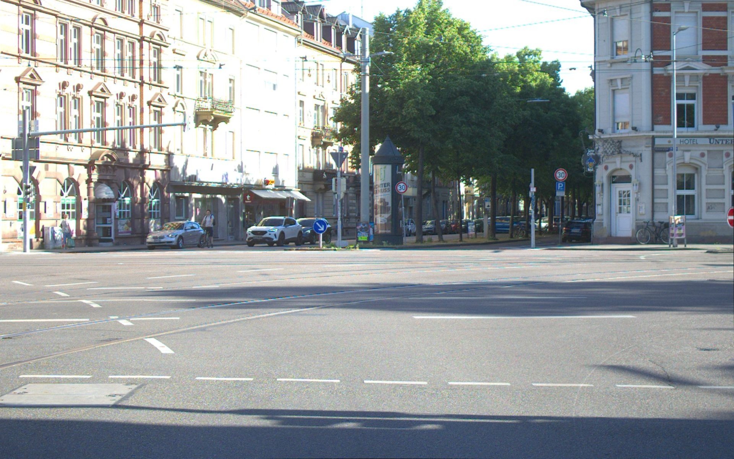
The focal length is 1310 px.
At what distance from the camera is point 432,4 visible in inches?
2748

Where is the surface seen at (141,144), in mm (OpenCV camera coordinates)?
(-12290, -4398, 72092)

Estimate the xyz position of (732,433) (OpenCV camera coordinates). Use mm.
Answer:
(2488, 1399, 8849)

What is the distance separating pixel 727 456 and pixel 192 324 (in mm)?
8659

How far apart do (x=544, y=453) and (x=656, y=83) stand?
51.4 m

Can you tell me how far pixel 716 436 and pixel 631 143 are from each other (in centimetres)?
5105

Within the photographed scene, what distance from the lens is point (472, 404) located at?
991 centimetres

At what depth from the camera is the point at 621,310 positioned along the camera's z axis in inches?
729

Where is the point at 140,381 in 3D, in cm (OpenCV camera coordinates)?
(-182, 126, 1066)

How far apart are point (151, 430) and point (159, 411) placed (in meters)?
0.60

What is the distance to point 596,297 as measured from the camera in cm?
2063

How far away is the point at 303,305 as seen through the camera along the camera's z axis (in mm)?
18816

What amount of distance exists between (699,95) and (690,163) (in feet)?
10.00

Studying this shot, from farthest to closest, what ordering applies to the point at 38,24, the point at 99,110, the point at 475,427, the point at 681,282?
the point at 99,110, the point at 38,24, the point at 681,282, the point at 475,427

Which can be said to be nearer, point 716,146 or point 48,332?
point 48,332

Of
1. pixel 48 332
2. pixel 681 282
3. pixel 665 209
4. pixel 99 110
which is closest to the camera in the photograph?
pixel 48 332

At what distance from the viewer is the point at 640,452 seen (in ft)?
26.9

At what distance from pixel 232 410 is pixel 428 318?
7605 millimetres

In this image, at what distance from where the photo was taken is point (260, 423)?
8.88 meters

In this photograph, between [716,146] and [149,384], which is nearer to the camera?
[149,384]

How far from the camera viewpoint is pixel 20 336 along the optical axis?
14360mm

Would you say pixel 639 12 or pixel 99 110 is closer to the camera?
pixel 639 12

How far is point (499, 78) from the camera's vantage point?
69015 millimetres
